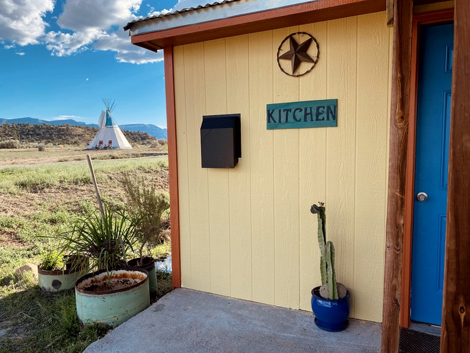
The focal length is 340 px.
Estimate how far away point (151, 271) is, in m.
3.31
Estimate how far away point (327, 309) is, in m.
2.38
